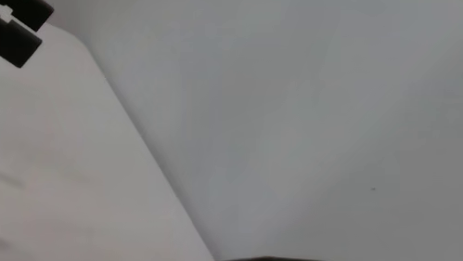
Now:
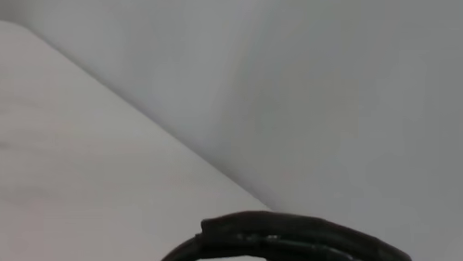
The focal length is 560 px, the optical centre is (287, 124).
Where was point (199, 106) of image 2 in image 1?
[247, 224]
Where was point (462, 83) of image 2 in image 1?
out of view
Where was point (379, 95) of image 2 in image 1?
out of view
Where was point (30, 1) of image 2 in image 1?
[101, 18]
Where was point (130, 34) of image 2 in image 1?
[197, 107]
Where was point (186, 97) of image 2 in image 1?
[235, 207]
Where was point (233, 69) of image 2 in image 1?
[301, 204]
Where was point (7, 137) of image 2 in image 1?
[28, 216]
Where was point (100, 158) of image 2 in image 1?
out of view
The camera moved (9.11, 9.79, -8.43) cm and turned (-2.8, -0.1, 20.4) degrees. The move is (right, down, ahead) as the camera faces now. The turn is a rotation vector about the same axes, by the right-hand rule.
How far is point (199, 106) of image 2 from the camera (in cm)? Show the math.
Match in image 1: (247, 224)
Lens distortion: small
Corrected for the turn = (247, 224) rotated by (2.8, 0.1, -20.4) degrees = (281, 204)
Shift in y = 204 − 106 = 98 px
Pixels from centre = 204 − 124 = 80 px
Depth = (focal length × move down − pixels from centre × move ahead) ÷ shift = (560 × 9.79 − 80 × (-8.43)) ÷ 98 = (5482.4 − (-674.4)) ÷ 98 = 6156.8 ÷ 98 = 62.8 cm
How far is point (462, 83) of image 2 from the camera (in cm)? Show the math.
Match in image 1: out of view, so can't triangulate
Depth by eye ≈ 44.6 cm
